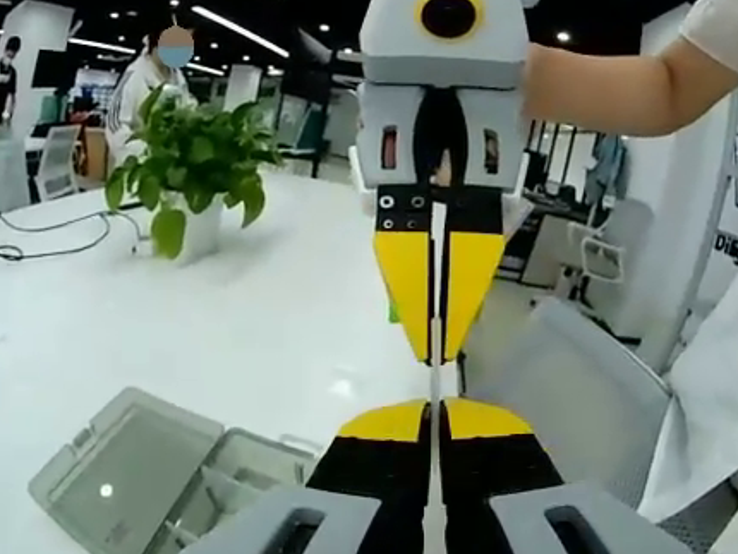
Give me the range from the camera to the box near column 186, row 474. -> 0.221 m
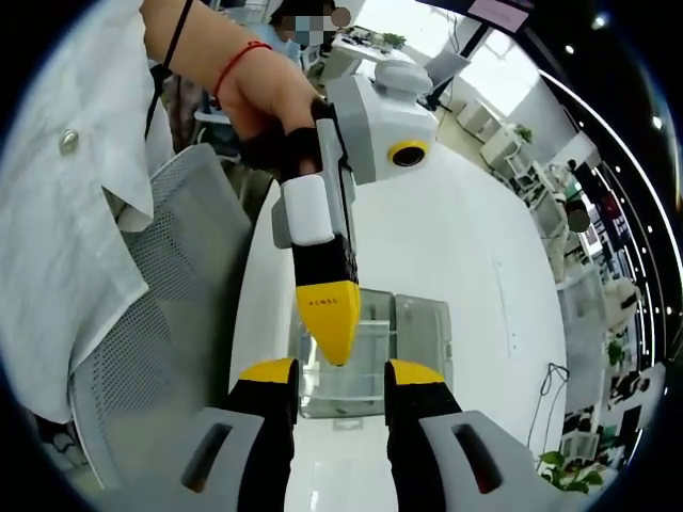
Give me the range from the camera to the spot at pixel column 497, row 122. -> 2.780 m
